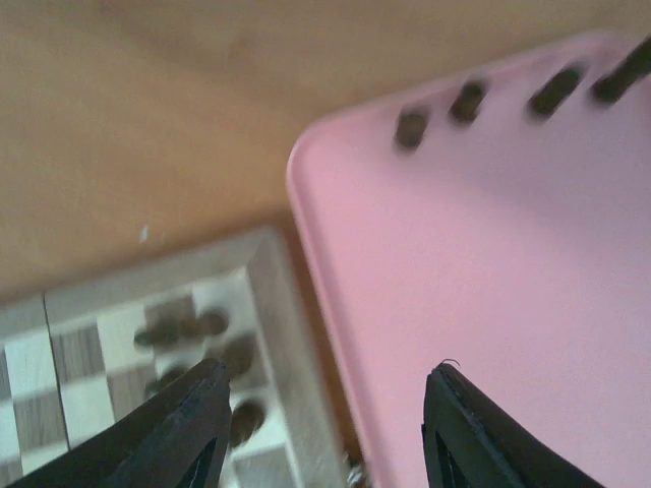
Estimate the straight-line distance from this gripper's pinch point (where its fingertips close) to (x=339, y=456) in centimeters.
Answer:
13.5

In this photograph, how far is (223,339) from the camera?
0.219 m

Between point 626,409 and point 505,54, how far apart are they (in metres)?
0.218

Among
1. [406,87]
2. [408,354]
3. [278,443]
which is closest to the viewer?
[278,443]

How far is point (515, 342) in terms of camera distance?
0.224m

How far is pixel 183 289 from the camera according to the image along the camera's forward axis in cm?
22.5

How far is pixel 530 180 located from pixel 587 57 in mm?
84

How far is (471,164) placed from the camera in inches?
9.46

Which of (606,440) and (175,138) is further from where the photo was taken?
(175,138)

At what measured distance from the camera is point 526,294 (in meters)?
0.227

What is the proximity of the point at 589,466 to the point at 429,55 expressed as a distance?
10.06 inches

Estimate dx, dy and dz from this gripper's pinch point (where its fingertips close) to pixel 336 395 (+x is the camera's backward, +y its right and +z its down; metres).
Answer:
(-0.136, 0.005, 0.055)

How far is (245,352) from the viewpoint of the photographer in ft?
0.711

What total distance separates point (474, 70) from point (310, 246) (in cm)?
15.2

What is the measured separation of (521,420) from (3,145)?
1.246 ft

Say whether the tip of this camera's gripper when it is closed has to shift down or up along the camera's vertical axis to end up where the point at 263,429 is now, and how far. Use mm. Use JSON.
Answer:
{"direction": "down", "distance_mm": 65}

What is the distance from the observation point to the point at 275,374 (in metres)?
0.214

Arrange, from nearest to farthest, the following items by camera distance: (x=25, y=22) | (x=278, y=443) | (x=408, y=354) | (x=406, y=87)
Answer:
(x=278, y=443)
(x=408, y=354)
(x=406, y=87)
(x=25, y=22)

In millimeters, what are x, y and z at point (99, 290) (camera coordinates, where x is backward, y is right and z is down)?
(-229, -132, 27)

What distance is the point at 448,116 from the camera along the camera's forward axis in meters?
0.245

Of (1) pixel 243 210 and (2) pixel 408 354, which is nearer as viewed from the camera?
(2) pixel 408 354

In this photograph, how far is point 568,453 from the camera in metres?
0.213

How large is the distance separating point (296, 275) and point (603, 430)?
0.621 ft

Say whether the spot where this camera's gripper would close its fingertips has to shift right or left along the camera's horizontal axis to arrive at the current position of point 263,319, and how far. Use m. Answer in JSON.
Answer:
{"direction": "left", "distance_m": 0.035}

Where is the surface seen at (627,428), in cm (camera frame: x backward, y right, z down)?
(-21.2, 16.2, 9.9)

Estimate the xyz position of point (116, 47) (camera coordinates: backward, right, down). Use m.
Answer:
(-0.280, -0.149, -0.139)

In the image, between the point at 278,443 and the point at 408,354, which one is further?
the point at 408,354
